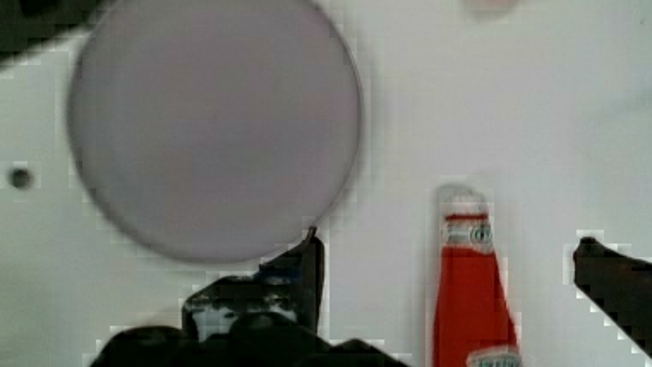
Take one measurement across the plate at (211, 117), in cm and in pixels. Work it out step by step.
True size ≈ 21.5 cm
Edge pixels: (67, 112), (362, 112)
Size in the image = 362 − 67 = 295 px
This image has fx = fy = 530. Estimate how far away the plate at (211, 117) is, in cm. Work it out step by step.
Depth = focal length × true size / size in the image = 530 × 21.5 / 295 = 38.6 cm
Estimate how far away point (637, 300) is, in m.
0.137
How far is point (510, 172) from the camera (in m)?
0.421
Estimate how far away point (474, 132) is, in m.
0.411
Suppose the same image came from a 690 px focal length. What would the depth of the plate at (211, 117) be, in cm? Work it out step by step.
Depth = focal length × true size / size in the image = 690 × 21.5 / 295 = 50.3 cm
